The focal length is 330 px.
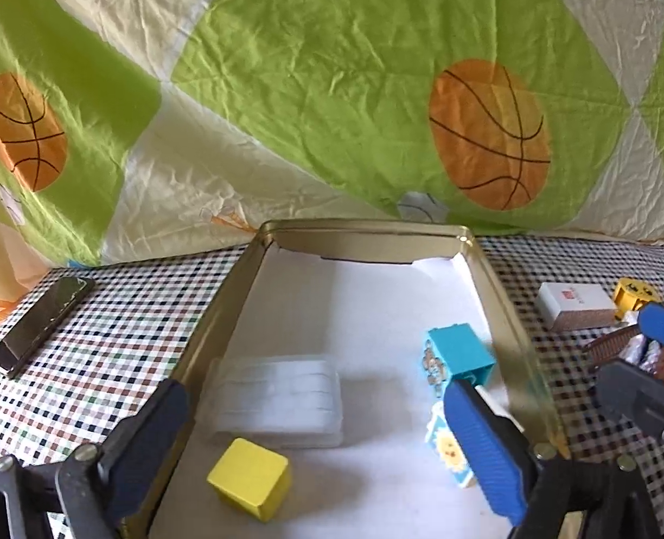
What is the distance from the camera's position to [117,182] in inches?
11.65

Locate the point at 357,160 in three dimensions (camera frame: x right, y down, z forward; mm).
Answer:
(25, -106, 309)

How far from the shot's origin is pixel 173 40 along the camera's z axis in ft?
0.726

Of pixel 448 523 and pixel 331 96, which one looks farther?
pixel 331 96

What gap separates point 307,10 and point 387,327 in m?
0.275

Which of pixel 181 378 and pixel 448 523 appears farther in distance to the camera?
pixel 181 378

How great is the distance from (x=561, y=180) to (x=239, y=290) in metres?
0.372

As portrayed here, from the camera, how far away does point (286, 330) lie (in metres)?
0.247

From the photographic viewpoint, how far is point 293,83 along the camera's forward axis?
25.9cm

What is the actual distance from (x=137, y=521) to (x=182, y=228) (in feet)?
0.982

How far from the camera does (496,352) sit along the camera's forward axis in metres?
0.212

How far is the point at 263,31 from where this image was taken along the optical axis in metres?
0.225

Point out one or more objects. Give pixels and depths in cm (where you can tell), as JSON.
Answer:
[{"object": "phone", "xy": [42, 324], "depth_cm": 24.7}, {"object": "clear plastic box", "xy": [278, 410]}, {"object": "teal brick", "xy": [459, 356], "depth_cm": 18.1}, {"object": "gold tin tray", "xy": [502, 302], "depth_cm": 20.8}, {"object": "yellow cube", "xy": [250, 478], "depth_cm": 12.3}, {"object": "sun-printed block", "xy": [448, 448], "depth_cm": 14.5}]

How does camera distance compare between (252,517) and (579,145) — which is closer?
(252,517)

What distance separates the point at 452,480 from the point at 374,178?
10.72 inches

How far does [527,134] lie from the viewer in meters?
0.286

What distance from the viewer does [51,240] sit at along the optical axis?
303 millimetres

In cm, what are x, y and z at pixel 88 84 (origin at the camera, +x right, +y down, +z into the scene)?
(-24.4, -19.7, 23.1)
